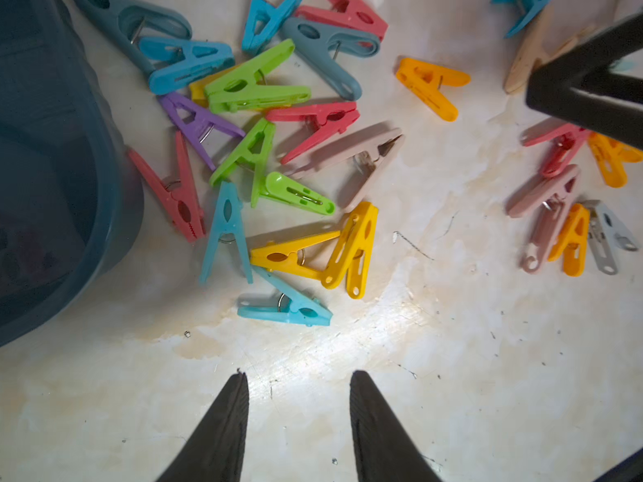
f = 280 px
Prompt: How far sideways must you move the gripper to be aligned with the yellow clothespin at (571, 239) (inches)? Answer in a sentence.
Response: The horizontal offset in the image from the tool tip to the yellow clothespin at (571, 239) is 8.1 inches to the right.

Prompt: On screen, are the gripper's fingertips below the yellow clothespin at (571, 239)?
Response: Yes.

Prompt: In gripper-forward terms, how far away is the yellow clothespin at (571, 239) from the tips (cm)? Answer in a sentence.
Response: The gripper's remaining advance to be level with the yellow clothespin at (571, 239) is 11.7 centimeters.

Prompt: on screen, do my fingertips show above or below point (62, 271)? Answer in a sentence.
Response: In the 2D image, the fingertips are below point (62, 271).

